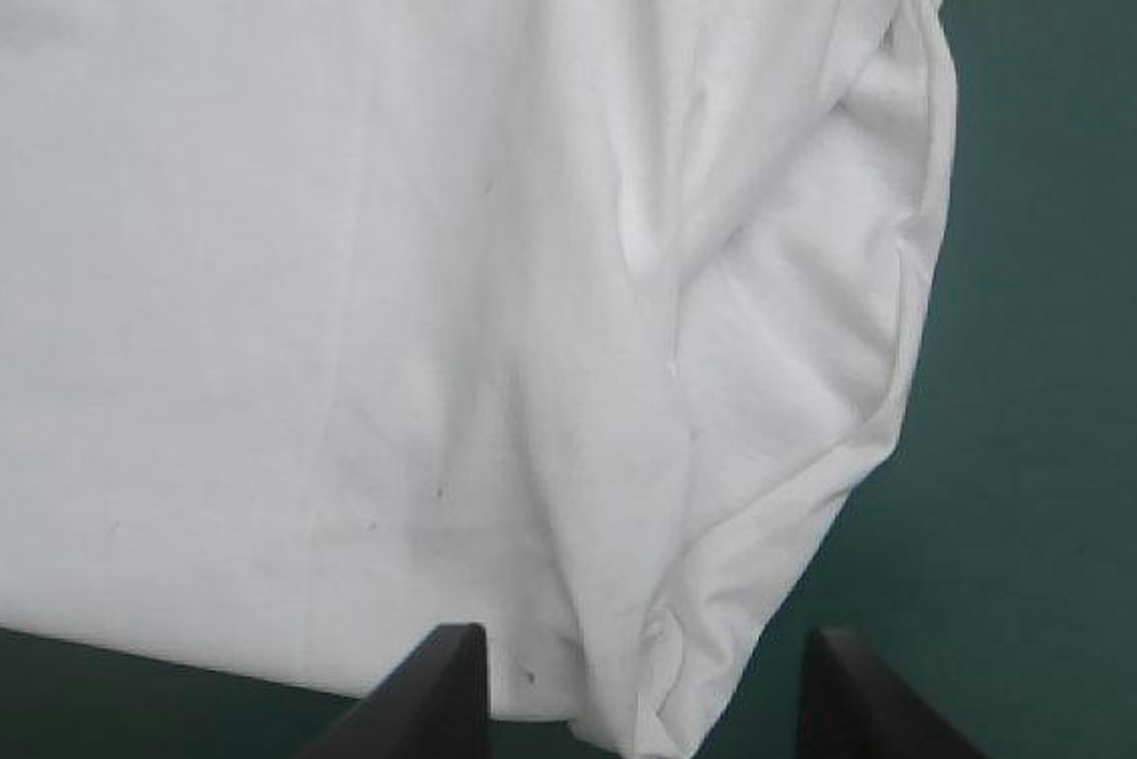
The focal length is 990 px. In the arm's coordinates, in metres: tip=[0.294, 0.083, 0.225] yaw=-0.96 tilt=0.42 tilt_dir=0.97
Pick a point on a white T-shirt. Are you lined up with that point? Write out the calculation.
White T-shirt: pixel (413, 313)
Going straight down, the gripper lands at: (715, 580)
Offset right in the image ≈ -0.083 m
Offset up in the image ≈ 0.070 m
Image right, in the arm's axes = (cos(yaw), sin(yaw)) = (cos(-0.96), sin(-0.96)) = (0.574, -0.819)
Image up, in the arm's axes = (-sin(yaw), cos(yaw)) = (0.819, 0.574)
Move = offset right · image right + offset up · image up = -0.083 · (0.574, -0.819) + 0.070 · (0.819, 0.574) = (0.010, 0.108) m
Goal = tip + move = (0.294, 0.083) + (0.010, 0.108) = (0.304, 0.191) m
Length of the move = √(0.010² + 0.108²) = 0.108 m
Lined up (within 0.02 m)? 0.108 ≥ 0.02, so no
